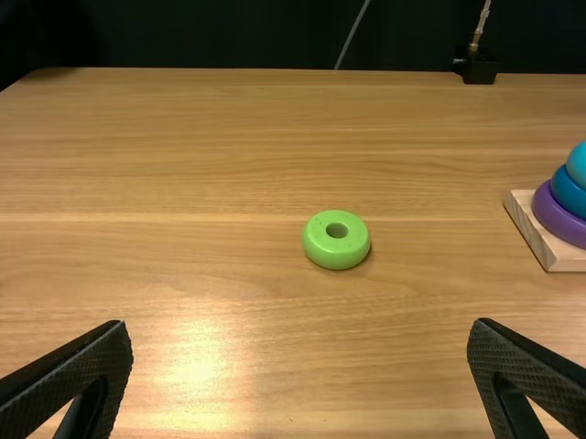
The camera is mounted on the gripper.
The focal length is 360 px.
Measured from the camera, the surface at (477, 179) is 36 centimeters away.
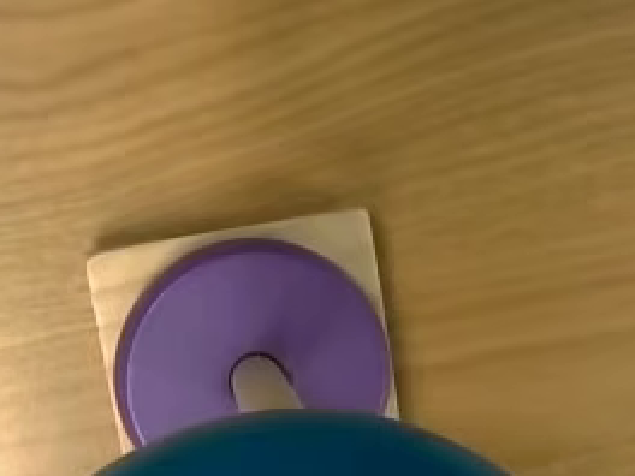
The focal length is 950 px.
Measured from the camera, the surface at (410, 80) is 30 centimeters away.
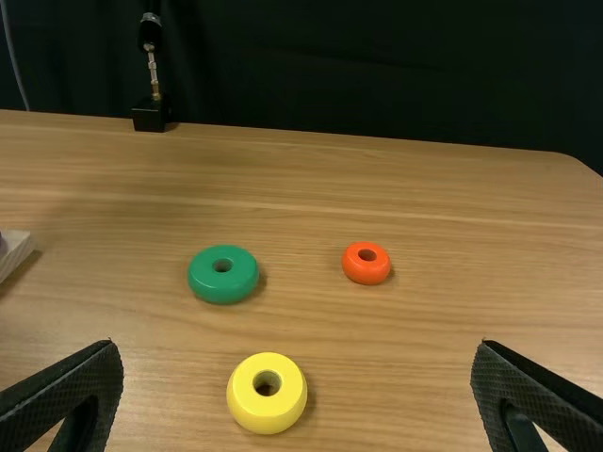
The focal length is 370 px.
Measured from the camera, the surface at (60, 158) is 47 centimeters away.
